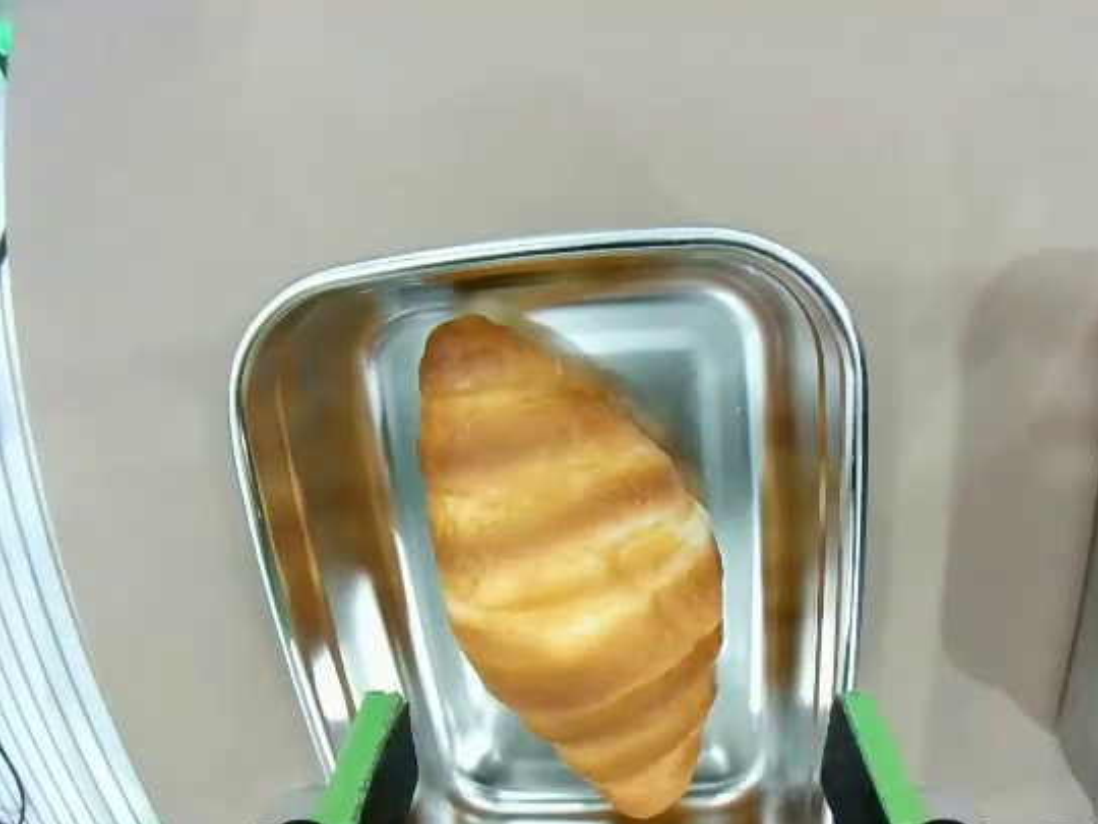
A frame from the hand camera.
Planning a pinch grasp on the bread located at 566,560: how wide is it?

2.5 inches

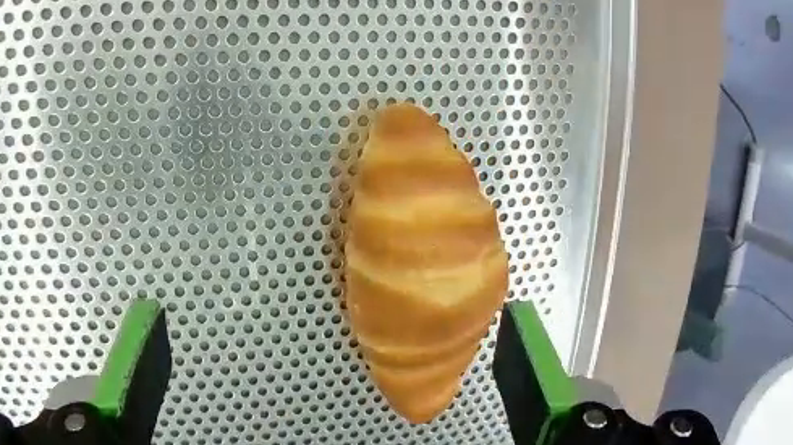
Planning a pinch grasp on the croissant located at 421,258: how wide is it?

2.6 inches

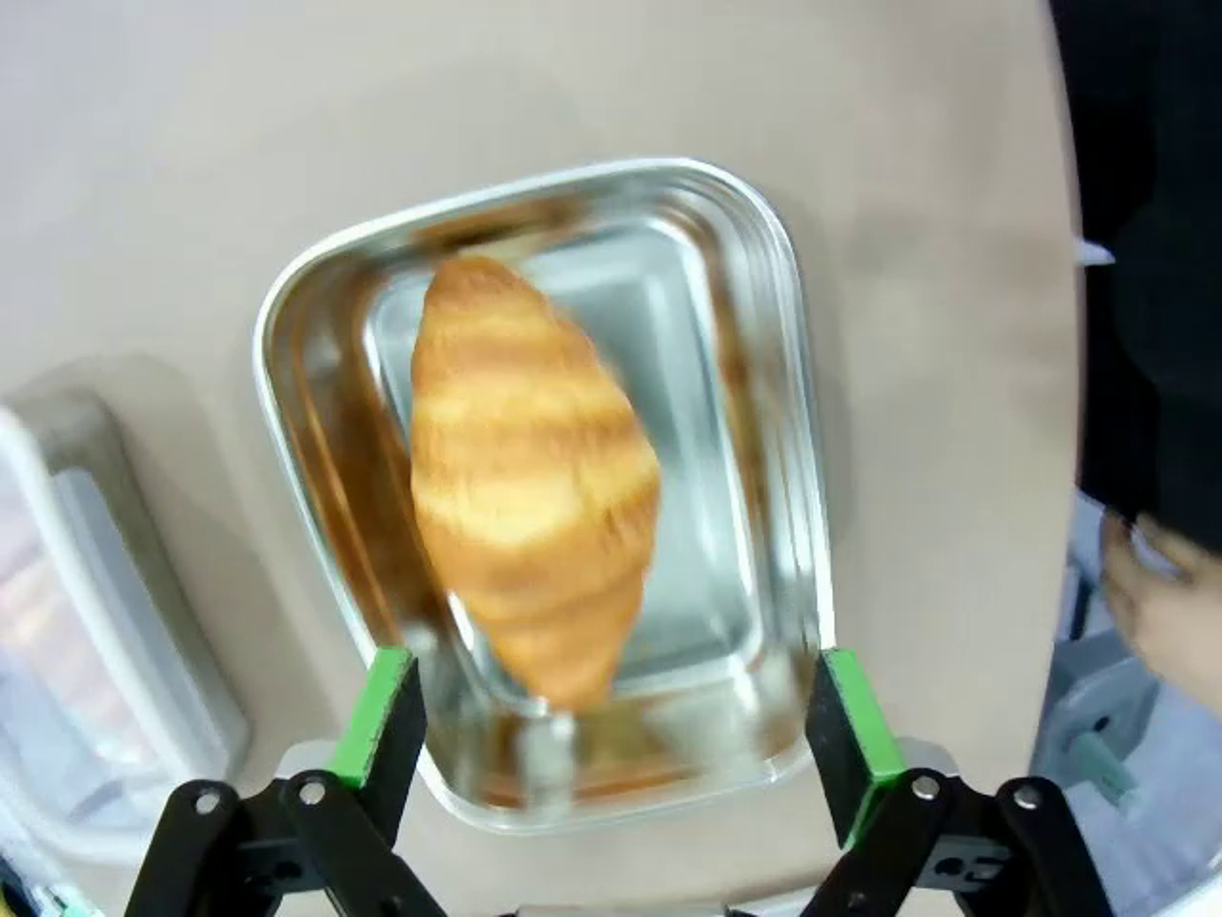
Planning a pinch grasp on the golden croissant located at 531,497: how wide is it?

2.6 inches

